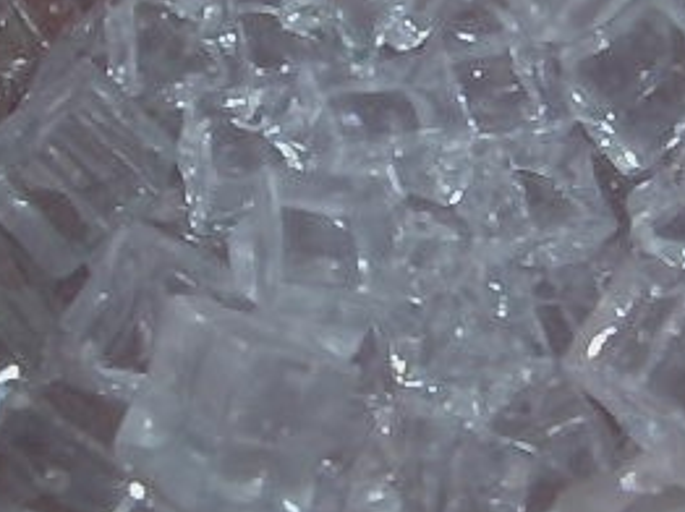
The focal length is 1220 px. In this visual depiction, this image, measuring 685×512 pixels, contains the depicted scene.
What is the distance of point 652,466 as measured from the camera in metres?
0.18

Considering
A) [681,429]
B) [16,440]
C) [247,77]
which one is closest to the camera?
[16,440]

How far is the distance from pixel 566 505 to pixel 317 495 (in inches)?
1.46

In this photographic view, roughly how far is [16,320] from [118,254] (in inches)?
0.73

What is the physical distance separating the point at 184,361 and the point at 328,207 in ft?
0.12

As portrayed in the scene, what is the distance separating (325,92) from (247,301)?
43 millimetres

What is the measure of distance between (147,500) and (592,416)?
0.07 meters

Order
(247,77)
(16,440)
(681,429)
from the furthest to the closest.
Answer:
1. (247,77)
2. (681,429)
3. (16,440)

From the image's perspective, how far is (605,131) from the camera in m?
0.21

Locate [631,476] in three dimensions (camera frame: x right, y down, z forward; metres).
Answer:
(0.043, 0.032, 0.185)

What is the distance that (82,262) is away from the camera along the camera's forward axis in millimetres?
196

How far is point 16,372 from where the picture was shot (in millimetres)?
182

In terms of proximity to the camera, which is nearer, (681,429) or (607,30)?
(681,429)

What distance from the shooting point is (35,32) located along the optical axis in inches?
8.39

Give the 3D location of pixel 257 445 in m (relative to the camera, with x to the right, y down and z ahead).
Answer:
(-0.012, 0.027, 0.178)

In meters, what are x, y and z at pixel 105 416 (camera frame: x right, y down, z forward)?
(-0.035, 0.024, 0.181)

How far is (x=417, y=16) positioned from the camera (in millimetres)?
216

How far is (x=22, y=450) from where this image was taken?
16.8cm

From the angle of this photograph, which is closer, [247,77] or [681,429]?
[681,429]

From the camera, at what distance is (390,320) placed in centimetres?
19.3

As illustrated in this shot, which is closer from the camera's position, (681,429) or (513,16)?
(681,429)

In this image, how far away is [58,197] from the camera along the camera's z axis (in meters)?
0.20
